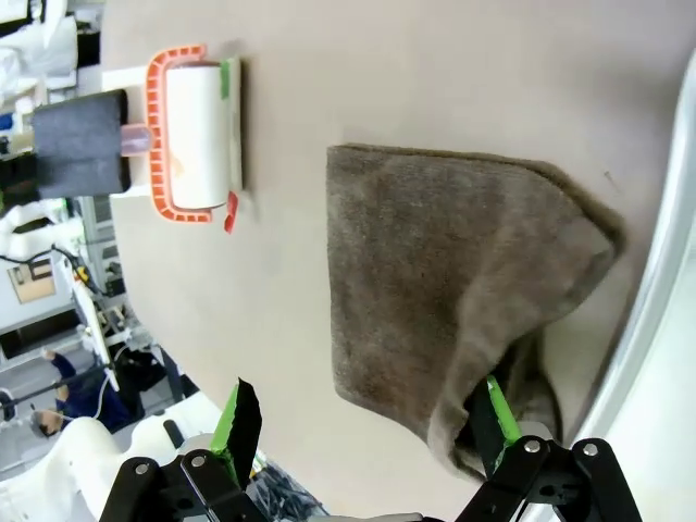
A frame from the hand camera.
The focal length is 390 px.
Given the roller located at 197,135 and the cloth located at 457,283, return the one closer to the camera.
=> The cloth.
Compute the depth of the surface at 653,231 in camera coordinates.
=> Roughly 125 millimetres.
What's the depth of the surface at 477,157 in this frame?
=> Roughly 171 millimetres.
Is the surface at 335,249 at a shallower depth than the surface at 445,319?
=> No.
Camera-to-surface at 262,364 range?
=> Roughly 376 millimetres.
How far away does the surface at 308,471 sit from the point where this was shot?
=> Roughly 385 millimetres.
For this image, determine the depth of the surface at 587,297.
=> Roughly 149 millimetres.
